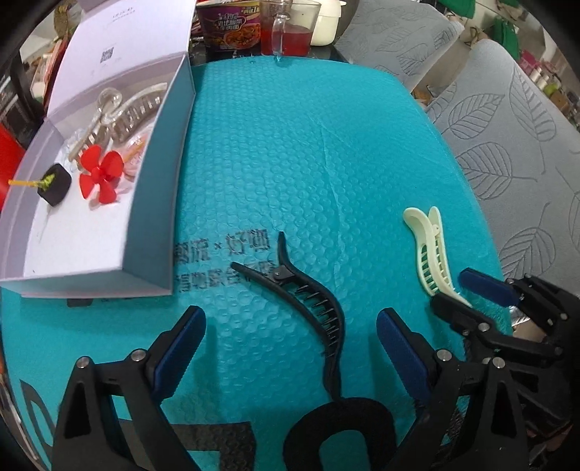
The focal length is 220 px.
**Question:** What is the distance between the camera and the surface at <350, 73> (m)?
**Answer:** around 0.223 m

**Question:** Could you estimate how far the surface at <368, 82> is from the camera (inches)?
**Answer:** around 8.7 in

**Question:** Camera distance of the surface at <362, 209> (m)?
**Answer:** around 0.161 m

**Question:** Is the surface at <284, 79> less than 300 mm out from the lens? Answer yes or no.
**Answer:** yes

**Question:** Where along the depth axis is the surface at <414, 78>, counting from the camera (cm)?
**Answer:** around 35.2 cm

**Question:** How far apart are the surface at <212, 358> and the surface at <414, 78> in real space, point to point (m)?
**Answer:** around 0.621 m

